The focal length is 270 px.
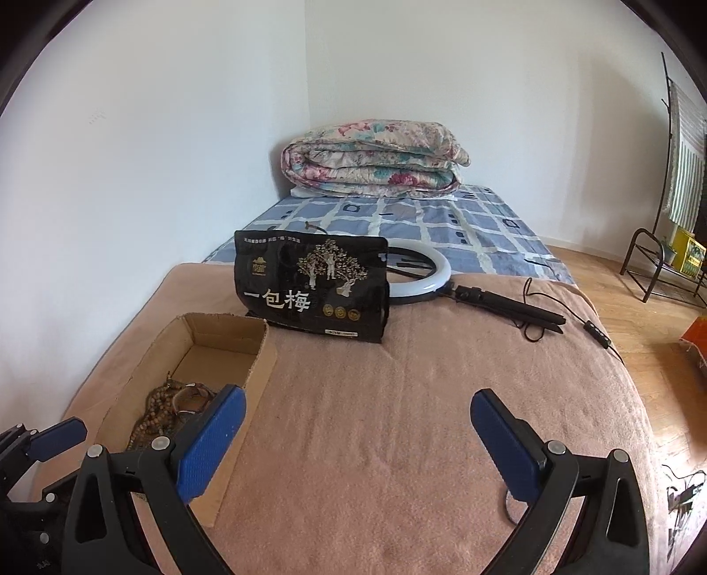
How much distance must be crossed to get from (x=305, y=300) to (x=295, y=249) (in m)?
0.074

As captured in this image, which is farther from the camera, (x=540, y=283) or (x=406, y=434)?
(x=540, y=283)

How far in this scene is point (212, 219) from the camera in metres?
0.699

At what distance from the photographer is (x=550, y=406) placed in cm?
27.3

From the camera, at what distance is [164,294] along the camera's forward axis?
1.634ft

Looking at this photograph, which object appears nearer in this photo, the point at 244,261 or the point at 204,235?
the point at 244,261

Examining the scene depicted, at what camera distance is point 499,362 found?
0.345 m

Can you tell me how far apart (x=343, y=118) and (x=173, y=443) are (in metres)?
1.595

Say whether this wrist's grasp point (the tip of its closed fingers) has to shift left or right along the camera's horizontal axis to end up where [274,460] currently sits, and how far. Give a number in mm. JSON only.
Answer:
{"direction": "left", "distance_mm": 88}

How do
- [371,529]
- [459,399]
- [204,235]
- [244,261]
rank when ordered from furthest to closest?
1. [204,235]
2. [244,261]
3. [459,399]
4. [371,529]

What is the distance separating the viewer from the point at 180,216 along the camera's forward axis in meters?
0.564

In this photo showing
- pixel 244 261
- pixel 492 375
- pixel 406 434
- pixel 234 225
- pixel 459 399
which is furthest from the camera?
pixel 234 225

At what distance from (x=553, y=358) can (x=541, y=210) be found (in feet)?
4.797

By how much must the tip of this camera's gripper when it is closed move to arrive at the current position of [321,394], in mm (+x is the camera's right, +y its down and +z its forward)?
(-44, 70, 193)

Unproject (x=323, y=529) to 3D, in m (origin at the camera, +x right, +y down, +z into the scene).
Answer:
(-0.030, 0.208, 0.191)

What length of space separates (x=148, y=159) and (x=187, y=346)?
44.3 cm

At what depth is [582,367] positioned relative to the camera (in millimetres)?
314

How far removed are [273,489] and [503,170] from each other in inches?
66.25

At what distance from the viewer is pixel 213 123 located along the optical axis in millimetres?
582

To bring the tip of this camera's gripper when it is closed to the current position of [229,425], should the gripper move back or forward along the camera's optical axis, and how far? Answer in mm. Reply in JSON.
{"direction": "back", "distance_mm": 37}

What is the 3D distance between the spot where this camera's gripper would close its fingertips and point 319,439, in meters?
0.184

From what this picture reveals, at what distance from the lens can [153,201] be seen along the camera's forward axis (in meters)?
0.465

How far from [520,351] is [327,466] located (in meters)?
0.318

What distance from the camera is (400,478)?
9.19 inches

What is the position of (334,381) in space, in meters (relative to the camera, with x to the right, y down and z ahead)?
(-0.027, 0.095, 0.337)

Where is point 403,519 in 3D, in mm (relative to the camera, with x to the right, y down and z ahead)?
(45, 200, 197)

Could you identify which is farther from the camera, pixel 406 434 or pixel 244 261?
pixel 244 261
